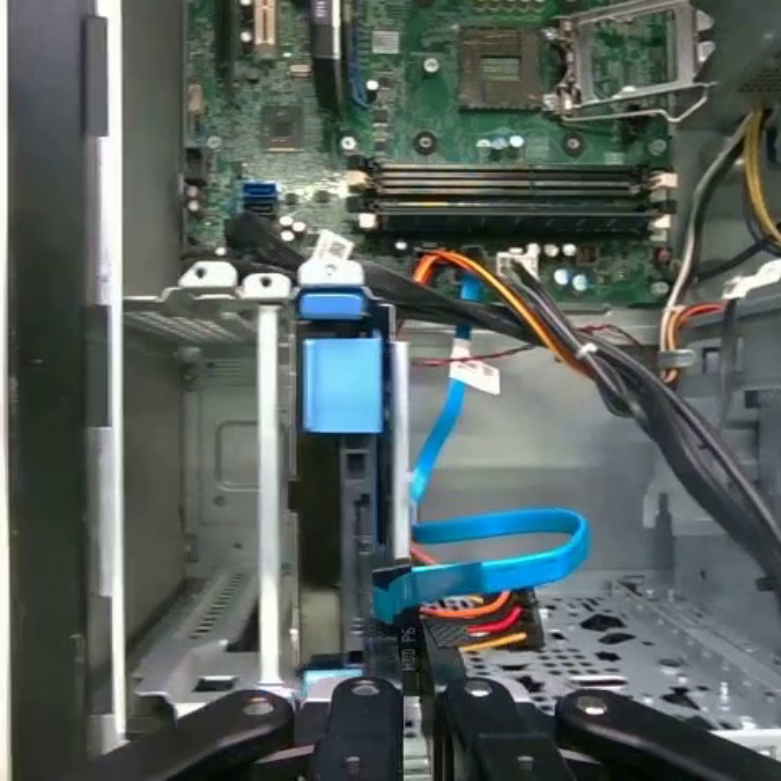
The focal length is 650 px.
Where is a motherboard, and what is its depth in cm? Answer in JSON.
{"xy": [407, 129], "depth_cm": 32.2}
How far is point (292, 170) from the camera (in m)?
0.32
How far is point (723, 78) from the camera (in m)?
0.29
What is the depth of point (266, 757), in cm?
10.6
